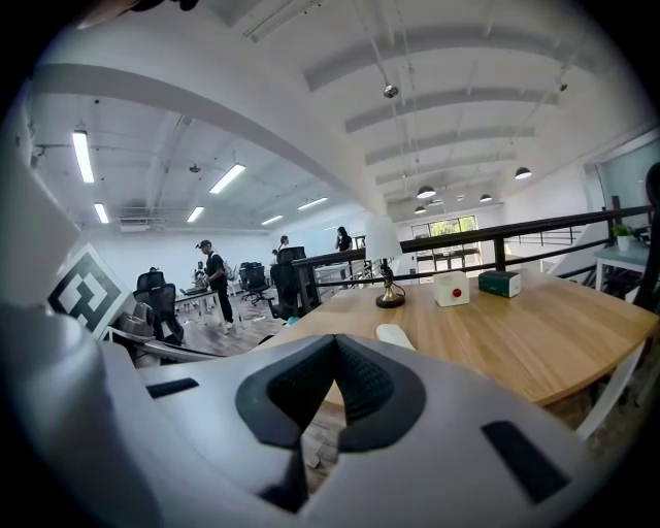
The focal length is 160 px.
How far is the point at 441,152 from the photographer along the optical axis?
3.40m

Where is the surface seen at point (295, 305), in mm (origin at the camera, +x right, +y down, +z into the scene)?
(-422, 510, 1735)

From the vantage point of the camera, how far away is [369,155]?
3.94 m

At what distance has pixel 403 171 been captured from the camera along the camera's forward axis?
4.59 metres

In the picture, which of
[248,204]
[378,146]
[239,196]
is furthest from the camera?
[248,204]

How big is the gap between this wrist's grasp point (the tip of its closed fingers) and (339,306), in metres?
0.68

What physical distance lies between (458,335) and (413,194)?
6930 mm

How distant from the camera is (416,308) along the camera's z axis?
21.69 inches

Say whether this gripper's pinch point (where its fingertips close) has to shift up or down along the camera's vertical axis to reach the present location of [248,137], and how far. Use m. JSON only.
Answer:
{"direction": "up", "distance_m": 1.190}

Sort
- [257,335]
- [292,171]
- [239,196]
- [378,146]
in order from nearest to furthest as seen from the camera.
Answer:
[257,335] < [378,146] < [292,171] < [239,196]

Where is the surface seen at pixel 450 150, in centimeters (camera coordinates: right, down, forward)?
(337.7, -319.7, 324.5)

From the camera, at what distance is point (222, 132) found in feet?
7.19

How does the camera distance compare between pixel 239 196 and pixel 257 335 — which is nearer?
pixel 257 335

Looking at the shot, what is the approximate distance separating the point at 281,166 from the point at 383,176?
3.42 m

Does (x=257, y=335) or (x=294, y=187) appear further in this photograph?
(x=294, y=187)

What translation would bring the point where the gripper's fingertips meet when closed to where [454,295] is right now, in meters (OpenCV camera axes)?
(0.448, 0.069, 0.366)

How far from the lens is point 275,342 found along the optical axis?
48.3 cm

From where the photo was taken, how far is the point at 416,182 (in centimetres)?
505.0

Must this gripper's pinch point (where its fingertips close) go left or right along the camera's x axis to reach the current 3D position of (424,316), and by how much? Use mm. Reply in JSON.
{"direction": "right", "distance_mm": 328}

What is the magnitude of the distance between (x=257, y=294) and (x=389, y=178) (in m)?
6.10

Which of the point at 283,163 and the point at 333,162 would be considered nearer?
the point at 333,162

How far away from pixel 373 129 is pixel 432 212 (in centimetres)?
413.1

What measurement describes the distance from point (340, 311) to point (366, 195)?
3.78 m

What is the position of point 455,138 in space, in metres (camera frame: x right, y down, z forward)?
(3.253, -3.251, 2.811)

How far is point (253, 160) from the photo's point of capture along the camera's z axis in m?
3.37

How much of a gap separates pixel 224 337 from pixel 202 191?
14.920ft

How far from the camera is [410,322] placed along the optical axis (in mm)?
464
